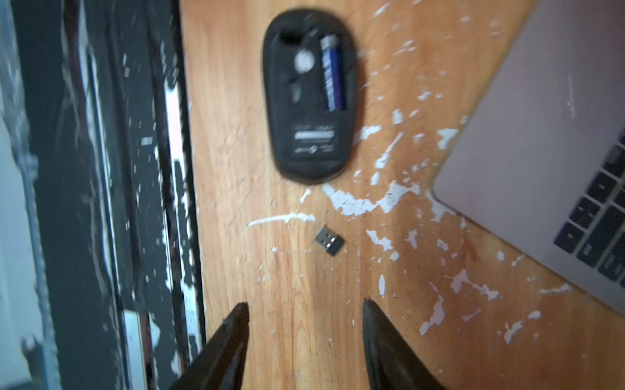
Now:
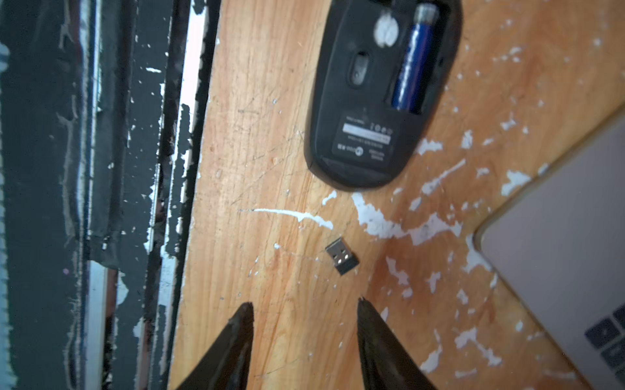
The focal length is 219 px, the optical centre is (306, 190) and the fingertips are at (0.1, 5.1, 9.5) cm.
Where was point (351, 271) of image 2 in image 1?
[341, 252]
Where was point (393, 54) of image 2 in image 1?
[315, 74]
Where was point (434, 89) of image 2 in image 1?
[352, 89]
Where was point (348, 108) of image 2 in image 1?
[294, 121]
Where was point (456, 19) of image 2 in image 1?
[350, 39]
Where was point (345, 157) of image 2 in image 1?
[304, 156]
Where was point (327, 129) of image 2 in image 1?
[285, 141]
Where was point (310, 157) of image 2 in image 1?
[278, 166]
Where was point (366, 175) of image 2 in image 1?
[325, 165]
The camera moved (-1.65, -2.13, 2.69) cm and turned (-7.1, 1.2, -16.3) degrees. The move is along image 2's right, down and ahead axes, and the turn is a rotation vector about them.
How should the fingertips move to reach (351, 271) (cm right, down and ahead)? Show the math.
Same point in image 1: (341, 252)
Lens distortion: small
With the camera's turn undone = (341, 252) rotated by (7.1, -1.2, 16.3) degrees = (321, 230)
Disparity in y = 230 - 271 = -41 px
Pixels from centre = 230 - 190 = 40 px
Depth = (focal length · move down - pixels from centre · move ahead) / disparity = (219 · (-2.13) - 40 · 2.69) / (-41) = (-466.47 - 107.6) / (-41) = -574.07 / (-41) = 14.0 cm
Right of the camera ≈ 2.9 cm
Down from the camera ≈ 4.9 cm
From the fingertips = (right, down, depth) - fingertips = (2.9, 4.9, 14.0) - (0.1, 5.1, 9.5) = (2.8, -0.2, 4.5) cm
Would the fingertips close on that exact spot? no
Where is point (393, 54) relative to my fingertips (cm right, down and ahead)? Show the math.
Same point in image 1: (315, 74)
Lens distortion: small, but non-square pixels can throw off triangulation
Depth ≈ 9.2 cm
Right of the camera ≈ 3.7 cm
Down from the camera ≈ -5.4 cm
From the fingertips = (right, down, depth) - fingertips = (3.7, -5.4, 9.2) - (0.1, 5.1, 9.5) = (3.6, -10.5, -0.3) cm
Would the fingertips close on that exact spot? no
